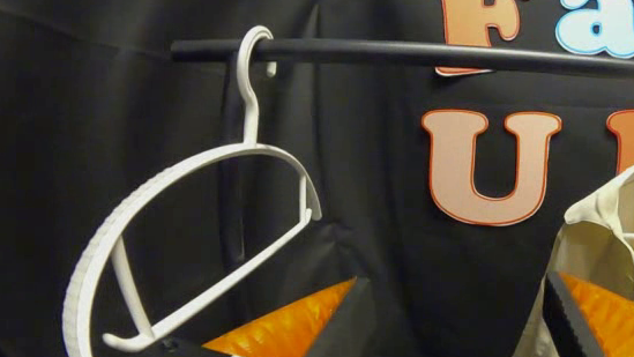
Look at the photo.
Identify whichever of point [387, 127] and point [183, 149] lies farther from the camera. Answer: Point [387, 127].
What depth does the camera see point [631, 17] at? Report lengths in cm. Answer: Maybe 56.4 centimeters.
What depth would a depth sensor at the camera report for point [293, 221]? Report lengths in cm. Answer: Estimated at 89.2 centimeters.
How far away does point [474, 183] sit from the point where this was shot? Report lengths in cm. Answer: Roughly 82.7 centimeters.
